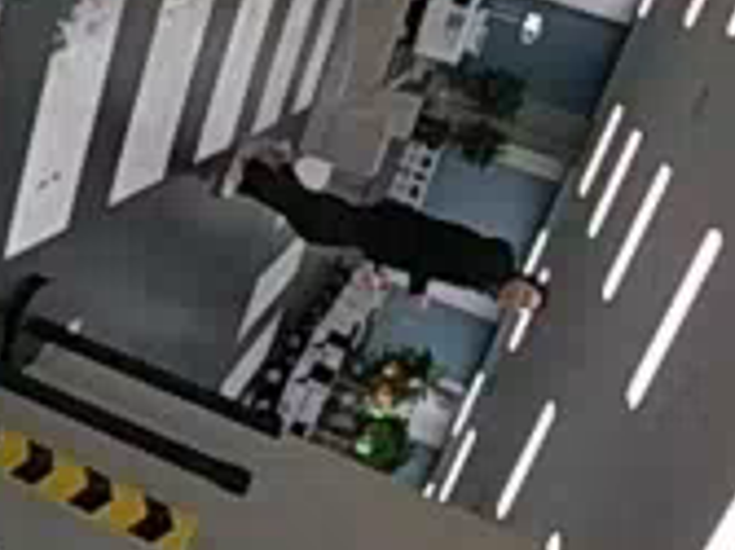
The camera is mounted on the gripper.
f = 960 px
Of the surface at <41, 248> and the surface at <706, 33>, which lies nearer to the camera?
surface at <41, 248>

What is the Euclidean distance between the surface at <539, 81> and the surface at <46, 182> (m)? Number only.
13.64

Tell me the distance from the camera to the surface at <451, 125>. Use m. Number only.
15.60

